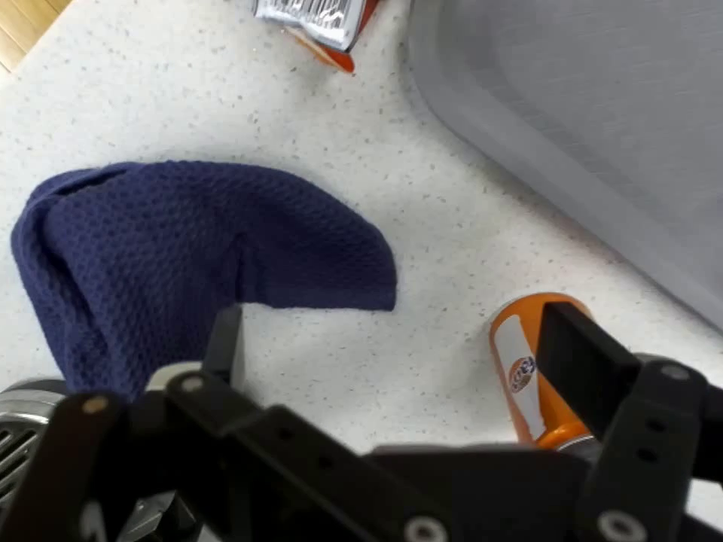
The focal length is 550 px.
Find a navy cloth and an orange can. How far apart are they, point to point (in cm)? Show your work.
Navy cloth: pixel (154, 242), depth: about 24.1 cm
Orange can: pixel (549, 427), depth: about 23.4 cm
Offset in the image plane: about 18.8 cm
Depth offset = 24.1 - 23.4 = 0.7 cm
Total distance = sqrt(offset in the image plane^2 + depth offset^2) = sqrt(18.8^2 + 0.7^2) = 18.8 cm
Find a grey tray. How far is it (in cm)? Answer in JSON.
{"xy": [602, 91], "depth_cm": 24.9}
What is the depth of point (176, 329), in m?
0.27
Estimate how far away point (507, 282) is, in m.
0.31
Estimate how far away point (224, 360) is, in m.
0.13
